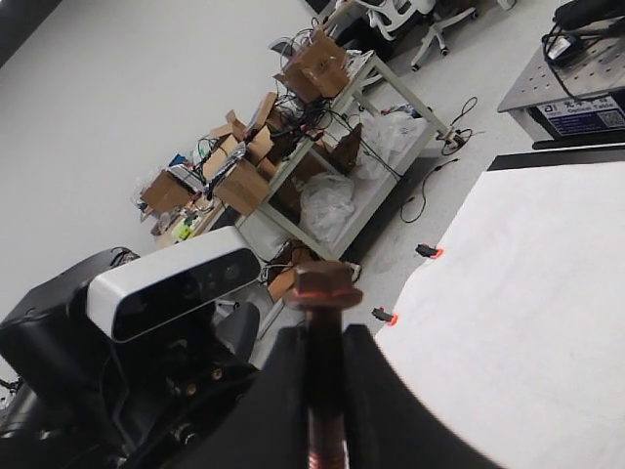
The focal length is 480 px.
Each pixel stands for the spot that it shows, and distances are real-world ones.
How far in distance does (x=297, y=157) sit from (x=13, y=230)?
244.0 centimetres

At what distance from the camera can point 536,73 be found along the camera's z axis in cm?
75.1

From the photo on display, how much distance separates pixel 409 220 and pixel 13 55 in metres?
3.028

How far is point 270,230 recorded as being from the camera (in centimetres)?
273.4

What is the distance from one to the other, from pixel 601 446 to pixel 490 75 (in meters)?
2.672

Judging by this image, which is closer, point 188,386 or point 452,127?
point 188,386

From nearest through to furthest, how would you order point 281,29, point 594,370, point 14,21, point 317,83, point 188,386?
point 188,386 < point 594,370 < point 317,83 < point 14,21 < point 281,29

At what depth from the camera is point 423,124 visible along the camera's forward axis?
98.09 inches

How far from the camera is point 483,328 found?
56.1 centimetres

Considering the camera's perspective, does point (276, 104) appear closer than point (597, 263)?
No

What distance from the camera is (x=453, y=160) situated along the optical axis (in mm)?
2472

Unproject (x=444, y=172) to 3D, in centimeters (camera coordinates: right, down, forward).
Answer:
(64.4, -21.1, 246.8)

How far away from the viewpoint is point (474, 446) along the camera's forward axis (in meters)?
0.476

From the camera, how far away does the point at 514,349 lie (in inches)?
20.03

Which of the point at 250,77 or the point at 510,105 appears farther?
the point at 250,77

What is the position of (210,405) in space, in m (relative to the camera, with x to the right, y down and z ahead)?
(-0.037, 0.065, 0.166)

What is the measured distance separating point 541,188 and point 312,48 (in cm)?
198.4

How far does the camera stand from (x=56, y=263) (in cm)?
357.5

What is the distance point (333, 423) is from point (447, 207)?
222.2cm

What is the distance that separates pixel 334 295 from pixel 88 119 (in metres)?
3.946

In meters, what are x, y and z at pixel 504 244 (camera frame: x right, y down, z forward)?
(0.239, 0.040, 0.623)

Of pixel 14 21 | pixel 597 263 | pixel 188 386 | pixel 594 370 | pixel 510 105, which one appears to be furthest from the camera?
pixel 14 21

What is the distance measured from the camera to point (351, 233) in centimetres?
248.6
